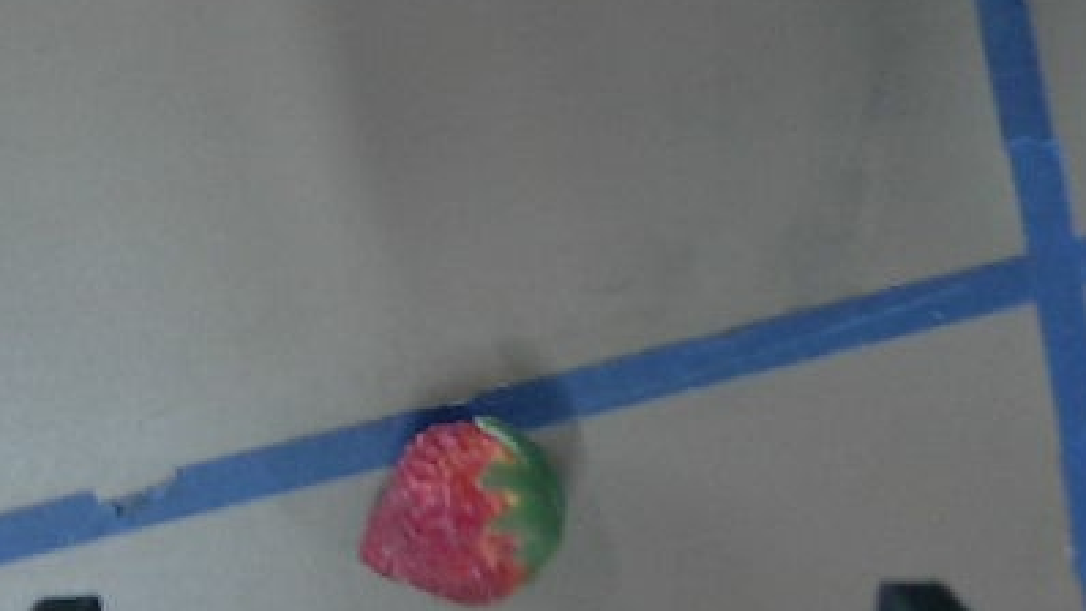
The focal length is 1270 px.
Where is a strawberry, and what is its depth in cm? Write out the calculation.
Location: (465, 511)
Endpoints: (435, 596), (510, 430)
Size in pixels = √((510 - 435)² + (596 - 430)²) = 182 px
Actual size ≈ 3.2 cm
Distance from the camera = focal length × actual size / size in pixels = 1270 × 3.2 / 182 = 22.3 cm
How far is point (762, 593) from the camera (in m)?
0.251
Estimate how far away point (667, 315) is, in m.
0.243
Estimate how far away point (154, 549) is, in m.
0.244
